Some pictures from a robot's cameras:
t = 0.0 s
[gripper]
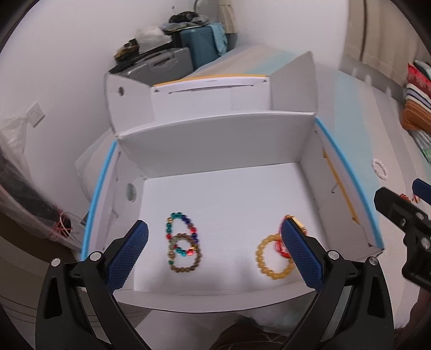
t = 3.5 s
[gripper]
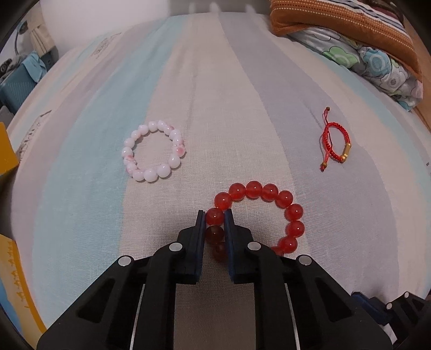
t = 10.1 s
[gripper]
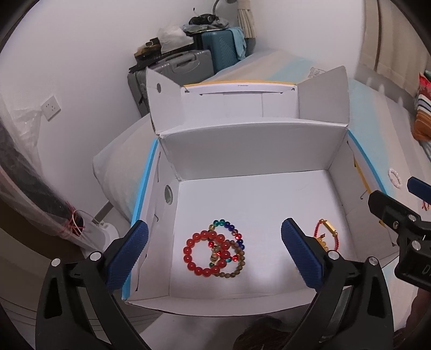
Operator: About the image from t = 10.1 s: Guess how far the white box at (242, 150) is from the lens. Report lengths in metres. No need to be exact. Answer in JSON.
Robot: {"answer_m": 0.27}
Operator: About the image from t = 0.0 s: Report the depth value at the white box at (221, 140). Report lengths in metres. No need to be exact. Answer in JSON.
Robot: {"answer_m": 0.26}
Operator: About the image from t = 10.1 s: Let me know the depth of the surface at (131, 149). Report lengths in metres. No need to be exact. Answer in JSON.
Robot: {"answer_m": 0.41}
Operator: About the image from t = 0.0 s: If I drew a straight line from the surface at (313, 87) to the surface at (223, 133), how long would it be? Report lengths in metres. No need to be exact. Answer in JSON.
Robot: {"answer_m": 0.18}
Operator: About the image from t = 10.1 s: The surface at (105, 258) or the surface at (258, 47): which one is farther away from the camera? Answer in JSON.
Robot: {"answer": "surface at (258, 47)"}
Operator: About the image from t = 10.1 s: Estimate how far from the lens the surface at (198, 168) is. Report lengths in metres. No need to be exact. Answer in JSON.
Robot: {"answer_m": 0.30}
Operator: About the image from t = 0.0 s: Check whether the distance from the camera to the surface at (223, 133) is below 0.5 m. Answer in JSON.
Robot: {"answer": true}
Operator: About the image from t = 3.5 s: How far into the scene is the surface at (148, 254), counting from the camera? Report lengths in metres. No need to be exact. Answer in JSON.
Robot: {"answer_m": 0.11}
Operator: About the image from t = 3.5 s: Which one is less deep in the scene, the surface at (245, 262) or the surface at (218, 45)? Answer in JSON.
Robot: {"answer": "surface at (245, 262)"}
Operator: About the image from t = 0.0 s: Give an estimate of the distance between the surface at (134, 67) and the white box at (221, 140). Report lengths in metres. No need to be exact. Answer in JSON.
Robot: {"answer_m": 0.66}
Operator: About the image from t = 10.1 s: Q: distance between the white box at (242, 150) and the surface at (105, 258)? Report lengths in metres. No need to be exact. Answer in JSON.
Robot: {"answer_m": 0.25}
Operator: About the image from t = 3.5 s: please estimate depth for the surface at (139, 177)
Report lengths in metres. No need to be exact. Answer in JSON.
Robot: {"answer_m": 0.14}
